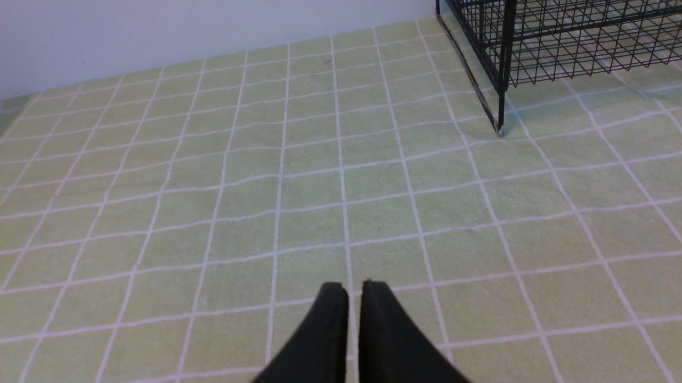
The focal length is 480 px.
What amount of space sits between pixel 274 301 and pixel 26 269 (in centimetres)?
21.9

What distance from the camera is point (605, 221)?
1.105ft

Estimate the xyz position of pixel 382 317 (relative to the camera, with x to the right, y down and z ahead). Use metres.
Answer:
(0.008, 0.023, 0.094)

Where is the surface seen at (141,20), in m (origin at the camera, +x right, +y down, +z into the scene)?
(-0.255, -0.225, 0.612)

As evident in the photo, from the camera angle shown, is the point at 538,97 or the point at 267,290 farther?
the point at 538,97

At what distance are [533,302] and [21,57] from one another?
0.677m

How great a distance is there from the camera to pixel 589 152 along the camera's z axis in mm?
391

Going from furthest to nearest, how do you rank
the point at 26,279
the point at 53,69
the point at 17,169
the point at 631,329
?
the point at 53,69, the point at 17,169, the point at 26,279, the point at 631,329

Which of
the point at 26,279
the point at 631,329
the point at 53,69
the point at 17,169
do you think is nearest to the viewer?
the point at 631,329

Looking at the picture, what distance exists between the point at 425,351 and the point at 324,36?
1.999 ft

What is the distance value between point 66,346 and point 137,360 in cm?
5.8

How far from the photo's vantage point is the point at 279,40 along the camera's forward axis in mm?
648

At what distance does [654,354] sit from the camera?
0.866 ft

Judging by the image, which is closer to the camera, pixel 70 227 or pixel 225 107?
pixel 70 227

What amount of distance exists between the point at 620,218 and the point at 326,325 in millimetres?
314

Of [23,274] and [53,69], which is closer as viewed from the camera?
[23,274]

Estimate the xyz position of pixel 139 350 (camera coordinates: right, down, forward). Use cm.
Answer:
(-13.4, 10.1, 31.9)

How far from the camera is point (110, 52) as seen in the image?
63.6 cm

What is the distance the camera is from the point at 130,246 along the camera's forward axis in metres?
0.396

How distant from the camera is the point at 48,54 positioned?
63.0 cm

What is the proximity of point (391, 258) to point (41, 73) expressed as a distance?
573 millimetres

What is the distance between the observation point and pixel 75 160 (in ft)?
1.665

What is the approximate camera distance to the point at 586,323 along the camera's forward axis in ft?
0.927
